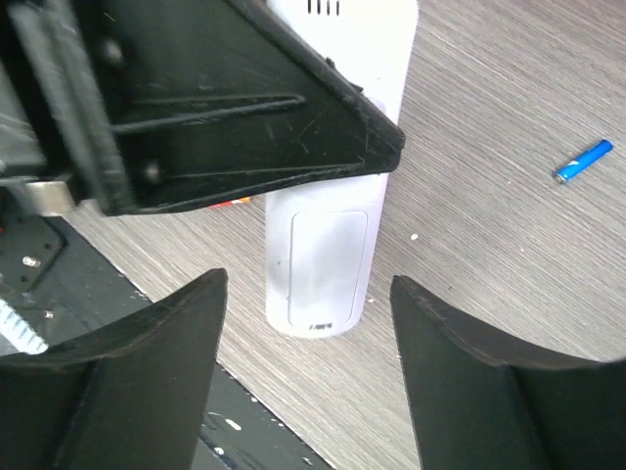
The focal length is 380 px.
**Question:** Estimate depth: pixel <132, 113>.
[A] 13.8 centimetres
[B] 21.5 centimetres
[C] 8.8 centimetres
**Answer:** [C]

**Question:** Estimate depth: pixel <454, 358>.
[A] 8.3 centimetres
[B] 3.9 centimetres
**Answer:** [A]

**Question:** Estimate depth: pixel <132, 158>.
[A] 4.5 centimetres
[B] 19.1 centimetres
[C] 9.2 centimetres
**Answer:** [C]

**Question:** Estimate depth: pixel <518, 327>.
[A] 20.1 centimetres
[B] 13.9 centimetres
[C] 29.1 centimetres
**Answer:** [C]

